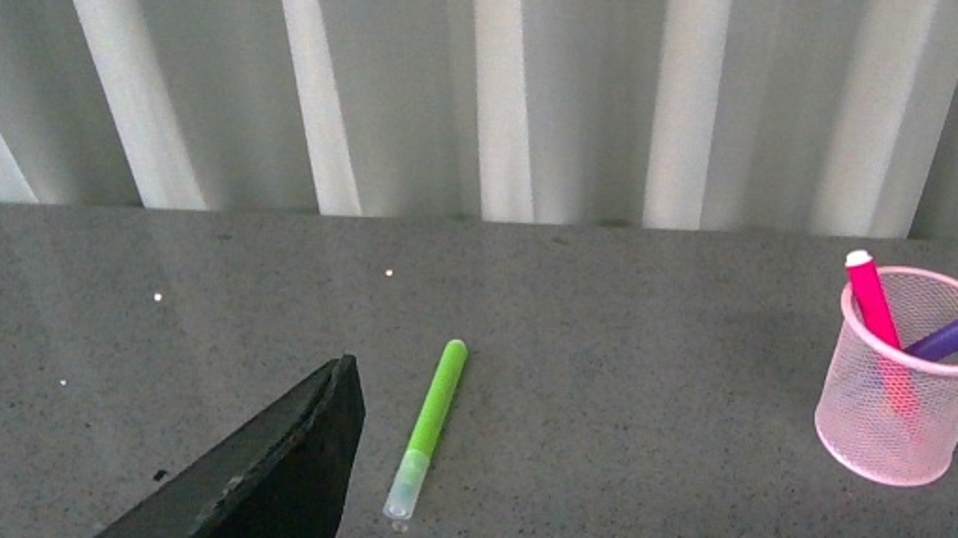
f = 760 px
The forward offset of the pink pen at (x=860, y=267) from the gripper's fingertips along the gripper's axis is 25.5 cm.
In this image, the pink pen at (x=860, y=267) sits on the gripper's right.
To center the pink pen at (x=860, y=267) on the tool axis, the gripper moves 13.4 cm to the right and 14.4 cm down.
